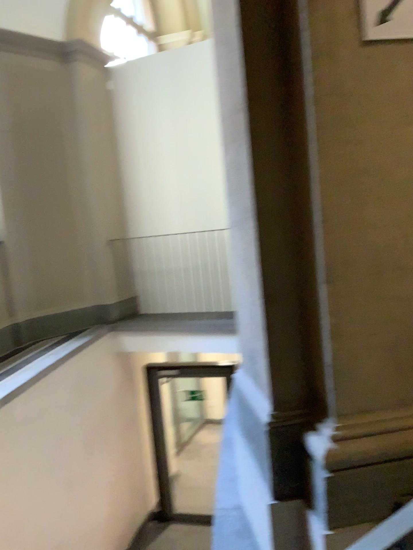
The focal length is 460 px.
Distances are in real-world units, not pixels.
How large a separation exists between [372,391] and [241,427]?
26.3 inches

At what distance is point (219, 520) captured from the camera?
242 centimetres

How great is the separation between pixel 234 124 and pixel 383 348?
103 cm

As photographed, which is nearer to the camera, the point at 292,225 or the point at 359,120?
the point at 359,120

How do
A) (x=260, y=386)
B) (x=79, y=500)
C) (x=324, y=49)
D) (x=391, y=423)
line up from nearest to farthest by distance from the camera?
(x=324, y=49)
(x=391, y=423)
(x=260, y=386)
(x=79, y=500)

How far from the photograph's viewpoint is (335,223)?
5.36ft

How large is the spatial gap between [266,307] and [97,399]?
12.0 feet

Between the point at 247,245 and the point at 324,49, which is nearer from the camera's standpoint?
the point at 324,49

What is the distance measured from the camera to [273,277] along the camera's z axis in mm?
1791

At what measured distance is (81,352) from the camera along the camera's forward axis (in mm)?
4590

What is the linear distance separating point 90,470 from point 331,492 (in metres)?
3.78

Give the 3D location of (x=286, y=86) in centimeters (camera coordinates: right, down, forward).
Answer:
(30, -71, 173)

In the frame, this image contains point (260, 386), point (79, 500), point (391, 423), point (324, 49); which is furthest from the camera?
point (79, 500)

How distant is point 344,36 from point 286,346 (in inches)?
45.0

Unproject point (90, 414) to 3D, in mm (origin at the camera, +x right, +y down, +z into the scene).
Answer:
(-1213, 1467, 4773)

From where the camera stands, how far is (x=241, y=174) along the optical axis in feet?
5.97

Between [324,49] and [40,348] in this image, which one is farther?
[40,348]

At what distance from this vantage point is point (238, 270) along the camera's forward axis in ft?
6.72

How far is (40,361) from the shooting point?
13.1ft

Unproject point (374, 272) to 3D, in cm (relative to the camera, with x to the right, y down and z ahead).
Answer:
(61, 0, 167)

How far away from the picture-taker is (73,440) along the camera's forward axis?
172 inches

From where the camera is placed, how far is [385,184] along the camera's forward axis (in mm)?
1648

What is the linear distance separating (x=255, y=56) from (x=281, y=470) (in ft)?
5.26
